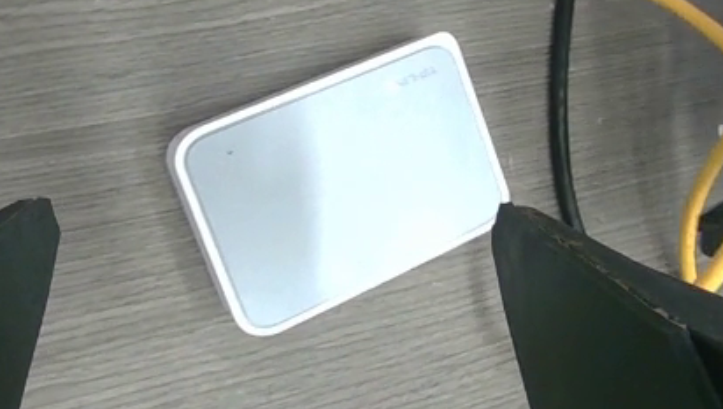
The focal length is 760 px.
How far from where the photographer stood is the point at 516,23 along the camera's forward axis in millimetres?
289

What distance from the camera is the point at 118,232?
9.50 inches

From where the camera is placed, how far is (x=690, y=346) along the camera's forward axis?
85 mm

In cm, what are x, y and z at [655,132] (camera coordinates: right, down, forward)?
(11.8, -3.0, 31.8)

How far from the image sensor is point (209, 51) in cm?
24.6

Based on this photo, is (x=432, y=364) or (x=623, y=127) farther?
(x=623, y=127)

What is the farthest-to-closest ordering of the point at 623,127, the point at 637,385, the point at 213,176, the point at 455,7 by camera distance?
the point at 623,127 > the point at 455,7 > the point at 213,176 > the point at 637,385

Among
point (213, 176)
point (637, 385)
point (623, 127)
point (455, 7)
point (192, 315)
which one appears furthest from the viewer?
point (623, 127)

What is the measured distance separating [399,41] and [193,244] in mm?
102

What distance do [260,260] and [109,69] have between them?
0.256 feet

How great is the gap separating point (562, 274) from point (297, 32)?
16.3 centimetres

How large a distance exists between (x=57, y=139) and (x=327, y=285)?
0.097 metres

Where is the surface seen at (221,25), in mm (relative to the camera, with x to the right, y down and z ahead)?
(-47, -60, 247)

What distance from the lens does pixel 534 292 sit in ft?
0.436

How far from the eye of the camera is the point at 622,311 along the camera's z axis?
9.9 centimetres

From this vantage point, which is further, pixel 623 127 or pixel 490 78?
pixel 623 127

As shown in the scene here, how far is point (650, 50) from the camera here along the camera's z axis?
1.027ft

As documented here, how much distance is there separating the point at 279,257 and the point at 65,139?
0.077 metres

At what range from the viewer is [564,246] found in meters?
0.119

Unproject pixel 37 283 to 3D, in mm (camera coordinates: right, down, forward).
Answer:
(-60, 15, 137)

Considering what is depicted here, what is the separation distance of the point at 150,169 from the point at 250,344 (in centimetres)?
6.9

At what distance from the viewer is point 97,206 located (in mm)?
238
